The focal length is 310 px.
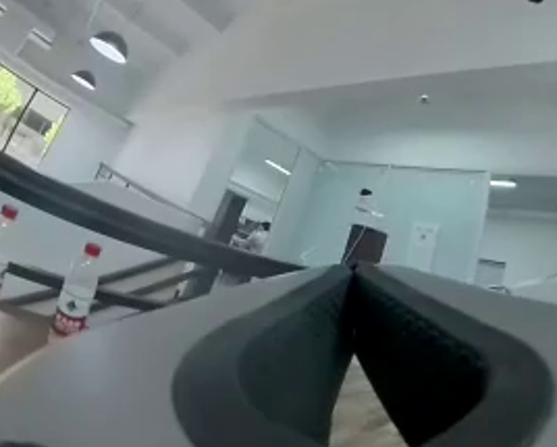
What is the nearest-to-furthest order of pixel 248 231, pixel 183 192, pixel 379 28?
pixel 379 28, pixel 183 192, pixel 248 231

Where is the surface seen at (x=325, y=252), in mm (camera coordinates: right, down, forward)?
(662, 435, 4654)

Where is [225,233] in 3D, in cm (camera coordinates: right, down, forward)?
(-47.4, 9.9, 294.5)

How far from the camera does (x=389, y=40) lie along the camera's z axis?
5.973 feet

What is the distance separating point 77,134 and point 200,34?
3961 millimetres

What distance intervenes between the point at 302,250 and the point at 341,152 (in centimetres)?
164.6

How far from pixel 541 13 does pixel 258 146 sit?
4097mm

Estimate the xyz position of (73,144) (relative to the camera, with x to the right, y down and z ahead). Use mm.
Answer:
(-4809, -1506, 6832)

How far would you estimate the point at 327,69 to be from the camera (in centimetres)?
224.4

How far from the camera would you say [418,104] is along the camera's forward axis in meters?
3.910

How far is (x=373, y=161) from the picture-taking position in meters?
4.339

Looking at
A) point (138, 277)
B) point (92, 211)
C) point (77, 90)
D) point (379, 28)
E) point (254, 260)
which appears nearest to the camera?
point (92, 211)

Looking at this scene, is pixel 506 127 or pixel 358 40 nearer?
pixel 358 40

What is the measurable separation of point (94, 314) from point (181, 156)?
261.4cm

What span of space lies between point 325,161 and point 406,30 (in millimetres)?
3360

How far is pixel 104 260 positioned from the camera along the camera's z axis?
2405 mm

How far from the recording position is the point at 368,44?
1.970 m

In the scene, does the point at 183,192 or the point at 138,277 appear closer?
the point at 138,277

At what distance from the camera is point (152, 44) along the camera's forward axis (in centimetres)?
568.4

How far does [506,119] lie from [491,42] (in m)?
2.355

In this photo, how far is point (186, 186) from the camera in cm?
409.6

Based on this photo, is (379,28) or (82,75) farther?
(82,75)

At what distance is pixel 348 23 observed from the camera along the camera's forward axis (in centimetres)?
222.8
